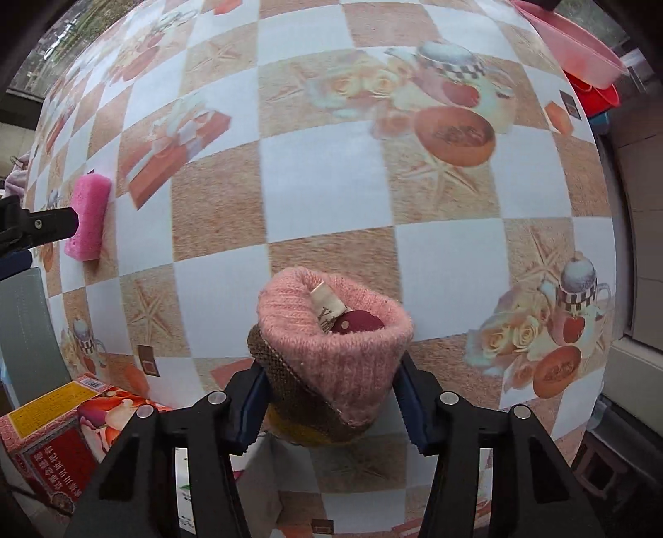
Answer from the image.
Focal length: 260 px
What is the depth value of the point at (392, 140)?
About 12.1 cm.

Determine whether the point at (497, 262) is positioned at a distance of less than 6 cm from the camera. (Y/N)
N.

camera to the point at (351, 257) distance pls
About 13.0 cm.

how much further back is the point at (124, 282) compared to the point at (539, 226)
About 2.8 cm.

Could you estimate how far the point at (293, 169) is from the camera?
About 12.8 cm.

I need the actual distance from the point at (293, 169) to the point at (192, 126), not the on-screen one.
About 8.5 cm.

